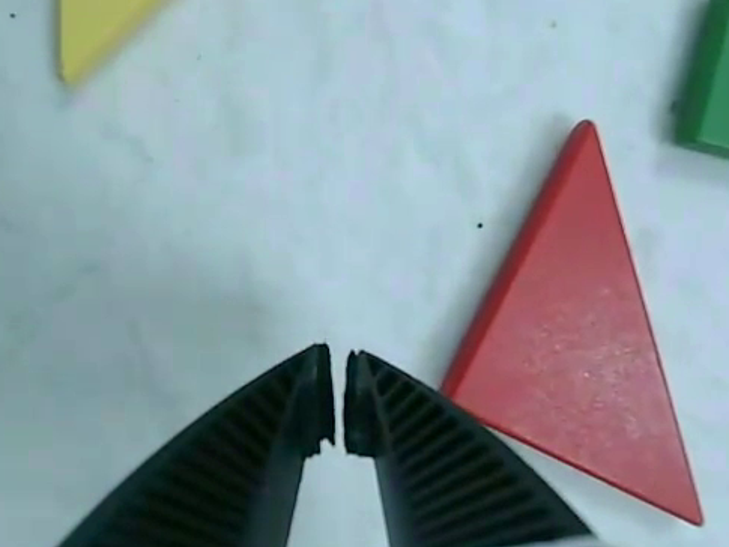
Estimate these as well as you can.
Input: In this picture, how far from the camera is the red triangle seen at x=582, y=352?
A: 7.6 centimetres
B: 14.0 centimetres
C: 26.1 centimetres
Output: B
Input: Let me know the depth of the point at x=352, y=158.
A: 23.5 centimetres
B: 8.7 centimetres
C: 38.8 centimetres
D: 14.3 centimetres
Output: D
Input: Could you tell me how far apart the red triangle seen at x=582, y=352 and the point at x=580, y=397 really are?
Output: 1.0 centimetres
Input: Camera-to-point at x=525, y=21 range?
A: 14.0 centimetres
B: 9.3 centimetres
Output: A
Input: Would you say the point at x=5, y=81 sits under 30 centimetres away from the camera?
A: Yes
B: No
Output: A
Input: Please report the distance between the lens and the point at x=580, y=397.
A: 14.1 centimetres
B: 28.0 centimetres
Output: A
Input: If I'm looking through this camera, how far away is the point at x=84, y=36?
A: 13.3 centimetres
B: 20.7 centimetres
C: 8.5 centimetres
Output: A
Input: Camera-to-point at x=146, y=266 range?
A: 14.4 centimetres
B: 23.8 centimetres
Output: A
